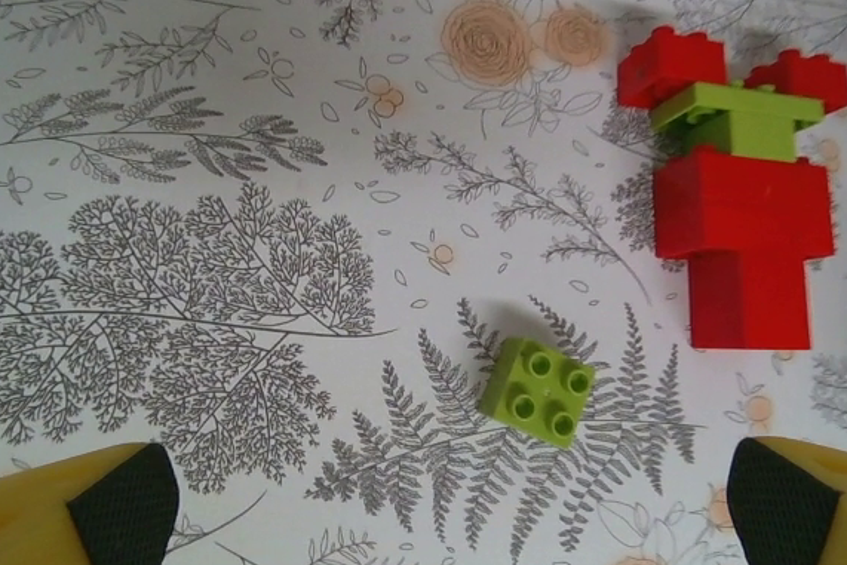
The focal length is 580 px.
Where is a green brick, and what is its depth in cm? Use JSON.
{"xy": [537, 392], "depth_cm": 20.8}
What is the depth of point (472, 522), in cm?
21.5
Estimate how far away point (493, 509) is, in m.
0.218
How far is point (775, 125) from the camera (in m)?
0.236
